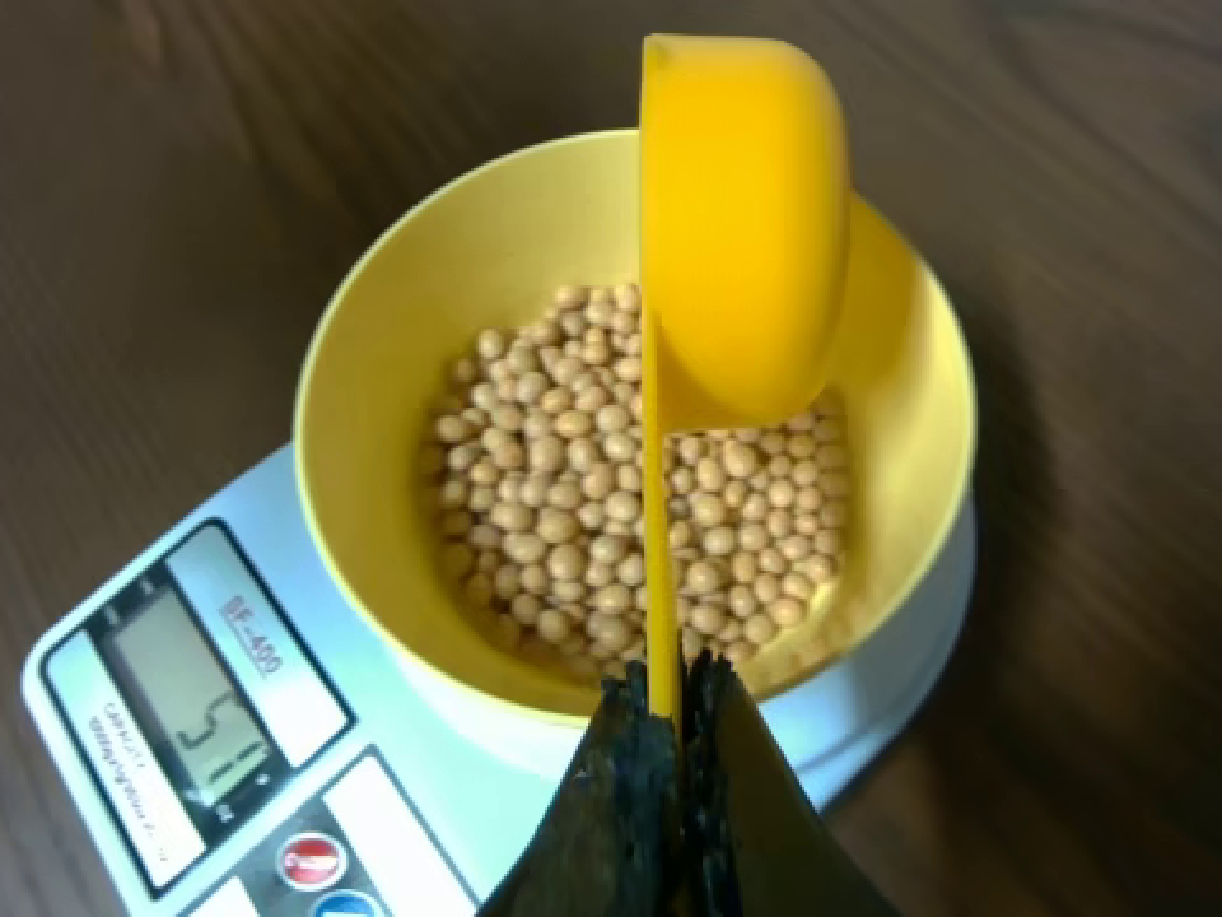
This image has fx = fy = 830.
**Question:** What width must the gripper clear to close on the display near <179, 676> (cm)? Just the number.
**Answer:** 1.9

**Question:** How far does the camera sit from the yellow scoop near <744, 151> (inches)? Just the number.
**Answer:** 4.3

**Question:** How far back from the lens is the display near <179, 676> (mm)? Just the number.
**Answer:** 192

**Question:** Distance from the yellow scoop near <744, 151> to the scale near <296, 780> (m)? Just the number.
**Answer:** 0.159

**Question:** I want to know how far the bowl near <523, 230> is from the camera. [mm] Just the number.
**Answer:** 180

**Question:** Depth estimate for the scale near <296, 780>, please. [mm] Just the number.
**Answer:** 179

